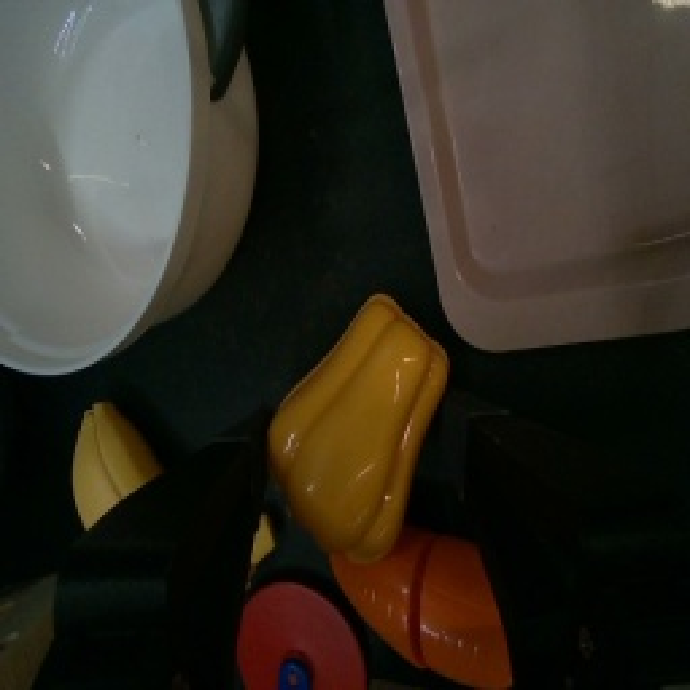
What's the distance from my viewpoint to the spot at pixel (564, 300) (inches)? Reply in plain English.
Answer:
The spot at pixel (564, 300) sits 5.7 inches from the camera.
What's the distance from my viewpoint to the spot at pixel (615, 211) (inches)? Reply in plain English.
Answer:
The spot at pixel (615, 211) sits 5.4 inches from the camera.
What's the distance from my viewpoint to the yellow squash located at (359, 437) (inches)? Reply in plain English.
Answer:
The yellow squash located at (359, 437) sits 5.2 inches from the camera.
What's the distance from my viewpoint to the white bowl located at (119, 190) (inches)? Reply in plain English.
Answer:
The white bowl located at (119, 190) sits 7.0 inches from the camera.
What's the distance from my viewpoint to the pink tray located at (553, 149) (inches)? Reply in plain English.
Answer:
The pink tray located at (553, 149) sits 5.5 inches from the camera.
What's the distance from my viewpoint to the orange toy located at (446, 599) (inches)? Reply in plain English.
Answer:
The orange toy located at (446, 599) sits 5.6 inches from the camera.
